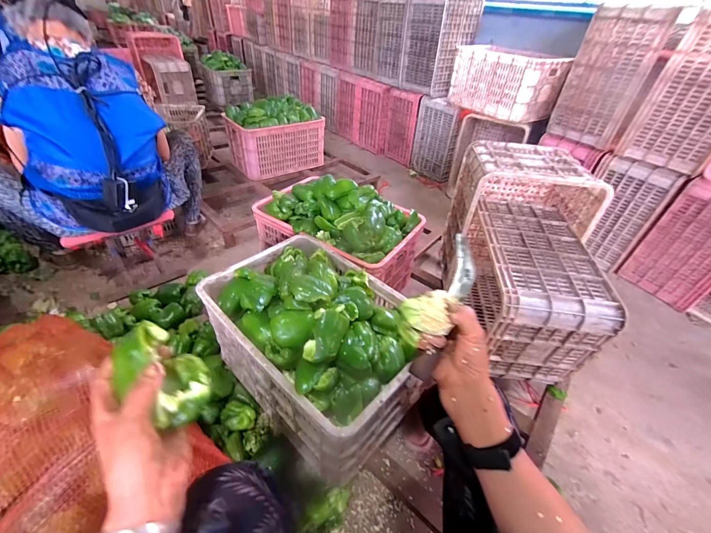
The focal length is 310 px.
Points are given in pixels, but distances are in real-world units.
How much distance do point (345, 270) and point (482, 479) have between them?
0.59 m

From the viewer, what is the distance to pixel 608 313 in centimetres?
71.3

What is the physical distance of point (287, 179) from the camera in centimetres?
196.1

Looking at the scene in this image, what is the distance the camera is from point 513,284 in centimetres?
76.6

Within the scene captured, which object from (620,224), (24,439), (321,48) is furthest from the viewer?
(321,48)

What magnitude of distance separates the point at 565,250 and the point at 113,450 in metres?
1.00

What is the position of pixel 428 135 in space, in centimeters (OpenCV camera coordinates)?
(44.0, -79.1, 189.6)

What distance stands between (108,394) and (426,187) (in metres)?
1.90

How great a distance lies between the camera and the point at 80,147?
0.91m

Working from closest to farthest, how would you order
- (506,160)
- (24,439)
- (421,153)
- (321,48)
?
(24,439) < (506,160) < (421,153) < (321,48)

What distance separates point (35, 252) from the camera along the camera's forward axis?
1532mm

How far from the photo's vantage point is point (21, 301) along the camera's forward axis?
134.4cm

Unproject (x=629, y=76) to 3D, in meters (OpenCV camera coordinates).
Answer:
(0.931, -0.643, 1.067)

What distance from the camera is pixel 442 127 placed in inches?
70.51

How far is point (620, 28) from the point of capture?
1089mm

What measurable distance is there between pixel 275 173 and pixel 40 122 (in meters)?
1.08

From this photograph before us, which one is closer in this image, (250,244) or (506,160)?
(506,160)

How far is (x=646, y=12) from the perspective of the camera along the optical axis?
103.2 cm

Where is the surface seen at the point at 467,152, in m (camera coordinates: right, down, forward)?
(0.377, -0.382, 1.056)

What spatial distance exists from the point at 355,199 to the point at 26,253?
1692mm

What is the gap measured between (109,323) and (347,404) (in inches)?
35.87

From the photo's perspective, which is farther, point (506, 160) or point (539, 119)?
point (539, 119)

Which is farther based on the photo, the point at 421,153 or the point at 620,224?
the point at 421,153
